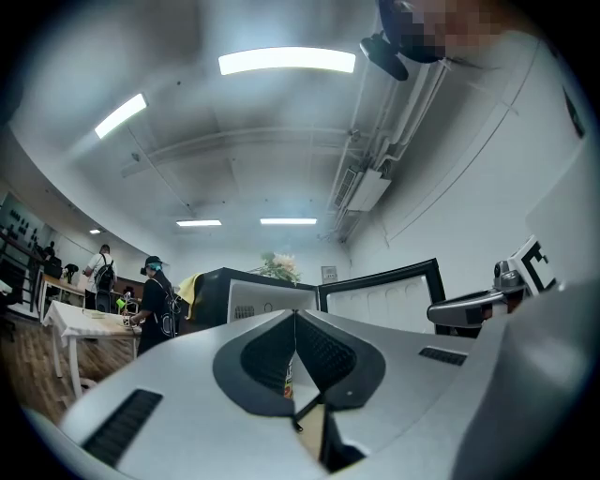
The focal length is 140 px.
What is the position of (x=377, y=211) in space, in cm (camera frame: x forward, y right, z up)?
(298.9, 178.1, 66.3)

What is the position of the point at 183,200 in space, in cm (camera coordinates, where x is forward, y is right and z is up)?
(298.2, -302.4, 103.8)

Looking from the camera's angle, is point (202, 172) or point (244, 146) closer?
point (244, 146)

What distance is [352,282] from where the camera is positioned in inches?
18.22

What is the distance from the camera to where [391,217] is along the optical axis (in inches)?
98.85

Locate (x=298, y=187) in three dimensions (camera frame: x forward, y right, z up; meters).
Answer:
(3.074, -0.033, 1.179)

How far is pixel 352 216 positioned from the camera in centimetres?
376.4

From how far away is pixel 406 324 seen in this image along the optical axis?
0.310m

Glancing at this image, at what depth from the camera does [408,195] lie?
2002 millimetres

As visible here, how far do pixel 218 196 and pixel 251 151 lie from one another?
151.8cm

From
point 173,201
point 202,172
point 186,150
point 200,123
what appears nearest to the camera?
point 200,123

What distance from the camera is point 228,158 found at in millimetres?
2238

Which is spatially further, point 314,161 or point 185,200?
point 185,200

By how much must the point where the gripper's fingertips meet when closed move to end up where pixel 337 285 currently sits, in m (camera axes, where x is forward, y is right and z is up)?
(0.390, 0.129, -0.115)

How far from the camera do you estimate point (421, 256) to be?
177.9 cm

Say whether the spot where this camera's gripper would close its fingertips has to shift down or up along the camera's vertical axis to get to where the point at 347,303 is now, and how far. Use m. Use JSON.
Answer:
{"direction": "down", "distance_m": 0.169}

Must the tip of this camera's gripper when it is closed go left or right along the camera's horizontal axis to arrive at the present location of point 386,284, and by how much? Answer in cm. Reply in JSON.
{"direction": "right", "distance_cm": 26.0}

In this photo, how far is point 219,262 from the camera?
12.725ft

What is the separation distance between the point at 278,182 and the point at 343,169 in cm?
135.5

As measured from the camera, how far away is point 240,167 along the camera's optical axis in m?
2.451

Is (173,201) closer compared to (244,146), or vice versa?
(244,146)

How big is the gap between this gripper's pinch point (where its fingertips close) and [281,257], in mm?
356

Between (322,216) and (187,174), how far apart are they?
11.392ft

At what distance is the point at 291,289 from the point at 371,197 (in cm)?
276.1

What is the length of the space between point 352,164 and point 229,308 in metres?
2.831

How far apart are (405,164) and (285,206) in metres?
2.814

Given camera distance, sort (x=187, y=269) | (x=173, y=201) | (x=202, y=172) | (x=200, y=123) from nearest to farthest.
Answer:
1. (x=200, y=123)
2. (x=202, y=172)
3. (x=173, y=201)
4. (x=187, y=269)
